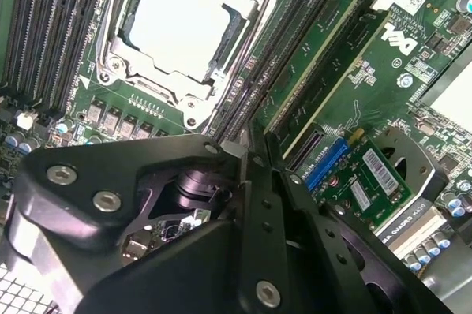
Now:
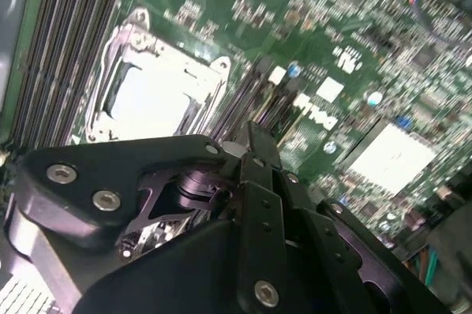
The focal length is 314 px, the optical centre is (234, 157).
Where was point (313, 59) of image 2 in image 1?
out of view
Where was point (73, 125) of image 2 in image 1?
[80, 60]
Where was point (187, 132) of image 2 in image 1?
[225, 64]
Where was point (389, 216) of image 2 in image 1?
[470, 173]
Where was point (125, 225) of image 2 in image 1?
on the gripper
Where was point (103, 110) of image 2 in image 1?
[118, 36]
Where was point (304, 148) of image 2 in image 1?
[371, 83]
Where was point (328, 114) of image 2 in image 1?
[406, 35]
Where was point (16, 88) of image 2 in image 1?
[7, 11]
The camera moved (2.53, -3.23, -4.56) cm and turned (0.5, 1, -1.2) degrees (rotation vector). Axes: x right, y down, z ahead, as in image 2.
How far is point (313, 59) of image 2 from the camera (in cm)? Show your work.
In image 1: out of view, so can't triangulate
Depth ≈ 19.2 cm
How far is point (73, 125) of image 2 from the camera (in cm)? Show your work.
In image 1: (80, 60)
Lens distortion: small
With the camera's turn undone = (80, 60) rotated by (-0.5, -1, 1.2) degrees = (76, 59)
Shift in y = 59 − 125 = -66 px
Pixels from centre = 59 − 157 = -98 px
Depth = (focal length × move down − pixels from centre × move ahead) ÷ shift = (314 × (-3.23) − (-98) × (-4.56)) ÷ (-66) = (-1014.22 − 446.88) ÷ (-66) = -1461.1 ÷ (-66) = 22.1 cm
